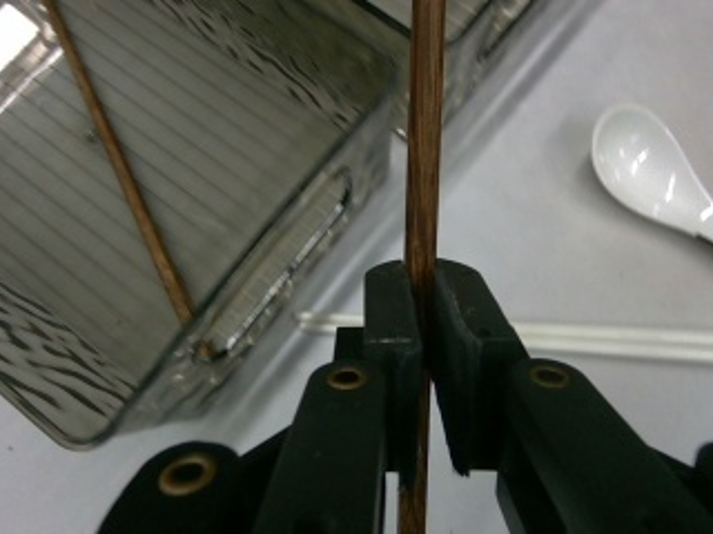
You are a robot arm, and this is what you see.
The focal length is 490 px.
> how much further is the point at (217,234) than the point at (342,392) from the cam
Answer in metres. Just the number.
0.161
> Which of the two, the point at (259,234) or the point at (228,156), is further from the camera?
point at (228,156)
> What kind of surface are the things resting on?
They are on a plain, pale white or light grey surface.
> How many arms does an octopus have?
Eight arms
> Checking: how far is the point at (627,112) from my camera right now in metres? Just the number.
0.212
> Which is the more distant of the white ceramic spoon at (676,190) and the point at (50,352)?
white ceramic spoon at (676,190)
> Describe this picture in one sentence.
A black gripper holds a brown wooden stick above a table with clear containers, a white spoon and thin white sticks, and another brown stick lies in one of the containers.
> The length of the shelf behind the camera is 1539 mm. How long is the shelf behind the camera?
1539 mm
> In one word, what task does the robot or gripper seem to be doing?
Sorting
